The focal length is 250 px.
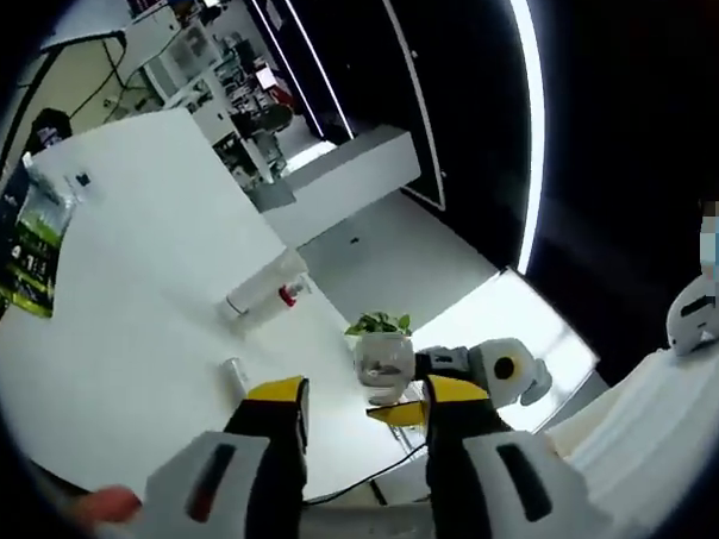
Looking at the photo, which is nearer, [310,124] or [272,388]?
[272,388]

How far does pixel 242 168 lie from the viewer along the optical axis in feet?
8.295

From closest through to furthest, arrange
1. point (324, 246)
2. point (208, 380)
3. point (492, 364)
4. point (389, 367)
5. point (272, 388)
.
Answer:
point (272, 388) < point (389, 367) < point (492, 364) < point (208, 380) < point (324, 246)

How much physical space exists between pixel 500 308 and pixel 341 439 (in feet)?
8.551

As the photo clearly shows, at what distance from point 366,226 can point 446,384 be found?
12.864 ft

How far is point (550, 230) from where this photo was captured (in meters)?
1.988

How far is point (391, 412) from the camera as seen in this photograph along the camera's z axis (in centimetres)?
17.4

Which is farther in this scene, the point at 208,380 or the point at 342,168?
the point at 342,168

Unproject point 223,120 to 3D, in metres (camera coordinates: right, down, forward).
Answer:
(-1.234, -1.320, 1.717)

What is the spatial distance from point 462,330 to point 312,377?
233.0 cm

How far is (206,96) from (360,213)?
3032 mm

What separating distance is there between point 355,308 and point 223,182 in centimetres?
248.3

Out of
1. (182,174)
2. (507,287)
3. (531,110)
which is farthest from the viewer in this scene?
(507,287)

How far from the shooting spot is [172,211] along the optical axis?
0.396 metres

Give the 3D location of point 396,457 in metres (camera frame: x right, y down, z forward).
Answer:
(0.142, 0.751, 0.789)

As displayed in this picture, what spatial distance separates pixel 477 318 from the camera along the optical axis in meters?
2.573

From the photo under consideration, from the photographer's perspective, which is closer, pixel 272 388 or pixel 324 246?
pixel 272 388

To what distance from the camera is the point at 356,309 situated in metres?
3.116

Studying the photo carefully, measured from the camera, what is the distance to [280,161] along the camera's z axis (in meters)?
3.694

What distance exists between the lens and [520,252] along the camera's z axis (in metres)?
2.223

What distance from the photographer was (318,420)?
1.648 feet

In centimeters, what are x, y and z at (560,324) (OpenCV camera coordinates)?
(225.6, 63.2, 212.1)

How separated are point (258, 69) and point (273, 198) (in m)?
3.457
